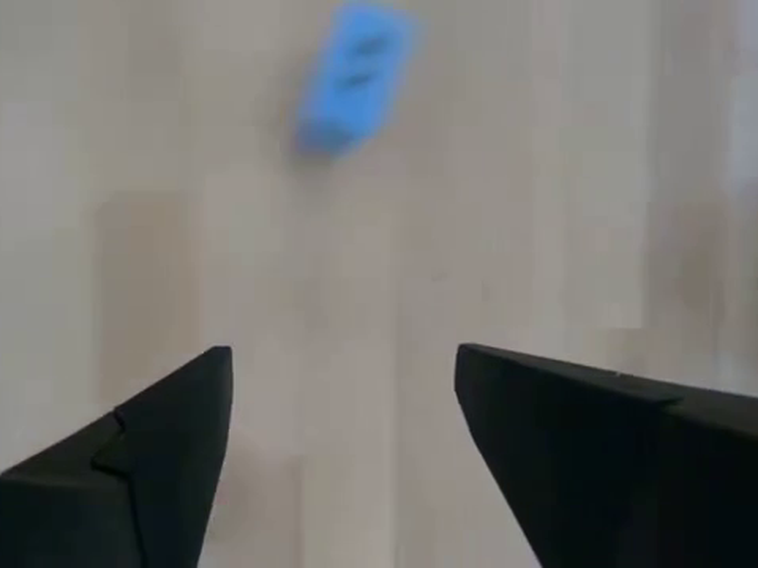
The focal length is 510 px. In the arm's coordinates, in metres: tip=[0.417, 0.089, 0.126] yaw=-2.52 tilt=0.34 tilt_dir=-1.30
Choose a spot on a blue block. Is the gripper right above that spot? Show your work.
Blue block: at (359, 73)
Spot straight below the gripper: (292, 308)
Error right in the picture ~ 0.019 m
Error up in the picture ~ 0.091 m
Picture right, in the arm's axes = (cos(yaw), sin(yaw)) = (cos(-2.52), sin(-2.52)) = (-0.813, -0.582)
Picture up, in the arm's axes = (-sin(yaw), cos(yaw)) = (0.582, -0.813)
Move = error right * picture right + error up * picture up = 0.019 * (-0.813, -0.582) + 0.091 * (0.582, -0.813) = (0.038, -0.085) m
Goal = tip + move = (0.417, 0.089) + (0.038, -0.085) = (0.455, 0.004) m
Distance to move = sqrt(0.038**2 + (-0.085)**2) = 0.093 m
Lined up (within 0.02 m)? 0.093 >= 0.02, so no
